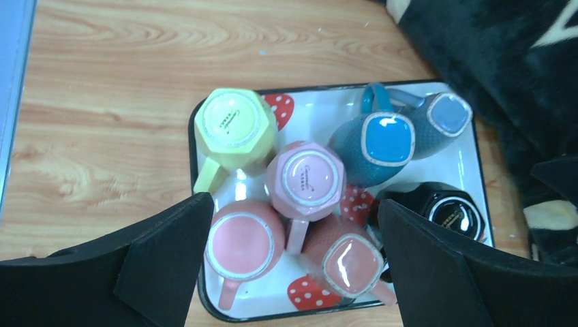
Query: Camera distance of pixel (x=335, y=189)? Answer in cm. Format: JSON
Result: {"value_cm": 25.2}
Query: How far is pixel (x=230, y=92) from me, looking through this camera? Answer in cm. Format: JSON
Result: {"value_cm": 25.3}
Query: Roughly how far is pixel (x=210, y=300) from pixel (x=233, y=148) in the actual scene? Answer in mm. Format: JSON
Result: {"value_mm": 188}
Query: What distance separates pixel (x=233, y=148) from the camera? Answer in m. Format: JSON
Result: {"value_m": 0.249}
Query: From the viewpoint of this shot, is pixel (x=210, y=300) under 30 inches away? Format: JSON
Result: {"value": true}
